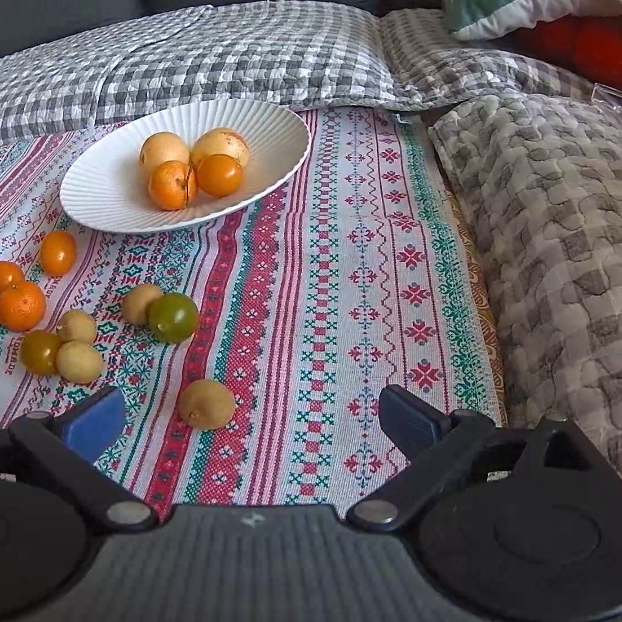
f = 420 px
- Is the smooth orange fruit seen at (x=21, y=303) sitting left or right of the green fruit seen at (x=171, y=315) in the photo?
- left
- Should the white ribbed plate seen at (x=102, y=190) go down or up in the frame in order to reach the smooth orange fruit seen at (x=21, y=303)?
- down
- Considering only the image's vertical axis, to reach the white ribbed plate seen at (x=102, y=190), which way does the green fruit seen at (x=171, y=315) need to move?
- up
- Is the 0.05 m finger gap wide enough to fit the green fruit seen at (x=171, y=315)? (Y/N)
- Y
